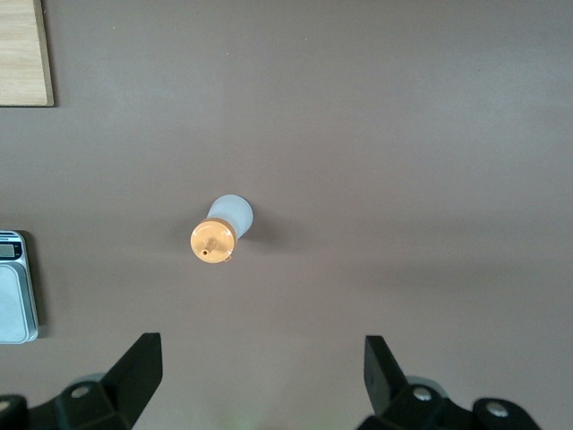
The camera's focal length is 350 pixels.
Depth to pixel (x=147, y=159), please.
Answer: 55.6 cm
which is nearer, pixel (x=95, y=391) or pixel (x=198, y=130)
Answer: Pixel (x=95, y=391)
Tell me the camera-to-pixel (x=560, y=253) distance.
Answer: 56.3 cm
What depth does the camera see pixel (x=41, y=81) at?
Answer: 52.2 cm
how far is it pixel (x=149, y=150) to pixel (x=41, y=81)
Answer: 18.5 cm
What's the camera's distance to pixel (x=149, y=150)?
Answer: 55.2 cm
